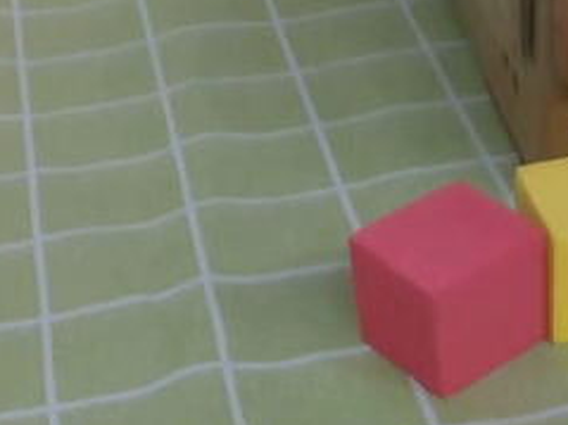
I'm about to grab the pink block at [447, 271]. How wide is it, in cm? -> Measured across, the pink block at [447, 271] comes to 5.8 centimetres.
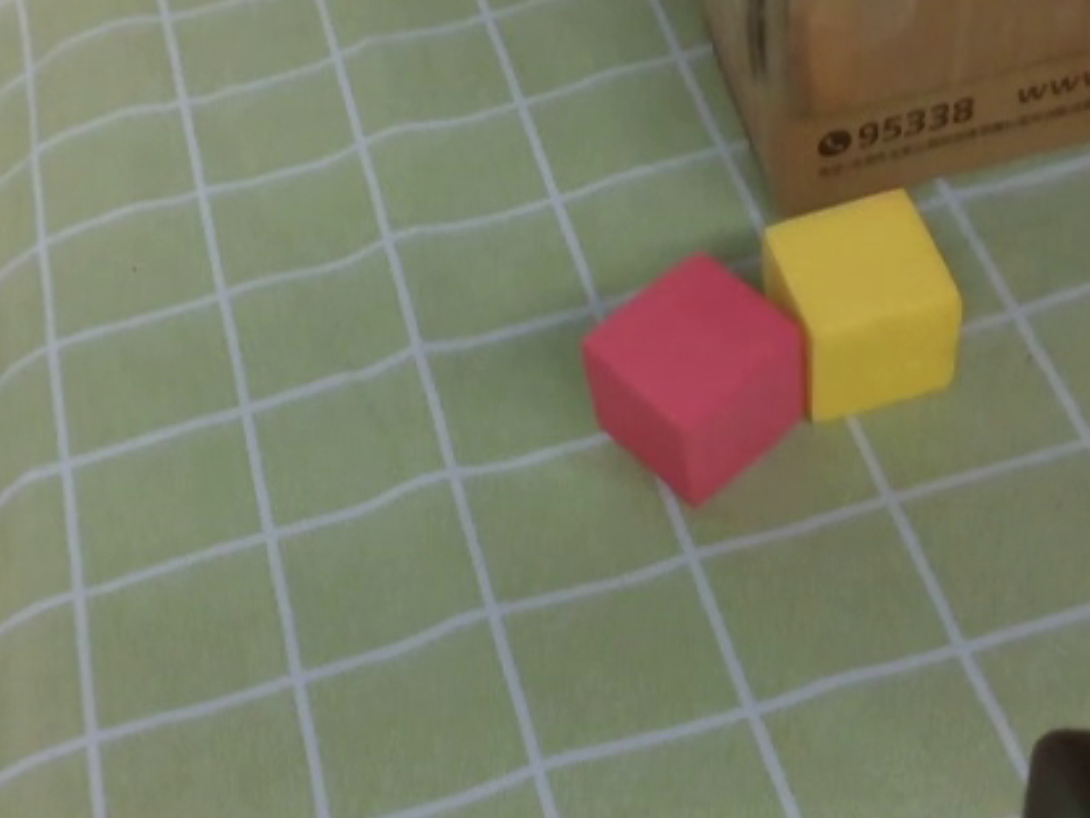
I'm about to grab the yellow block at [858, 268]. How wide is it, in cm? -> Measured across, the yellow block at [858, 268] comes to 3.6 centimetres.
